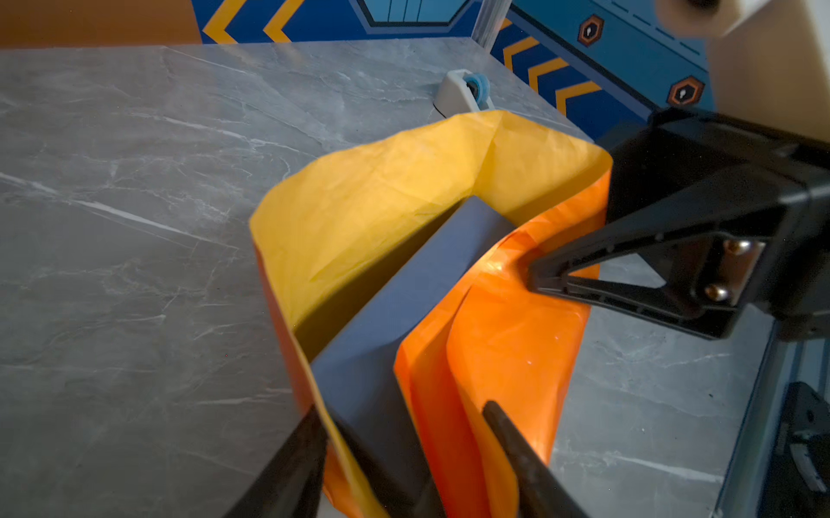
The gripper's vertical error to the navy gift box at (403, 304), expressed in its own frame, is 1.7 cm up.
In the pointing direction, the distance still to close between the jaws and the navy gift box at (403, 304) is 3.4 cm.
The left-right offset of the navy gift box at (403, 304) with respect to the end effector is 0.1 cm to the left.
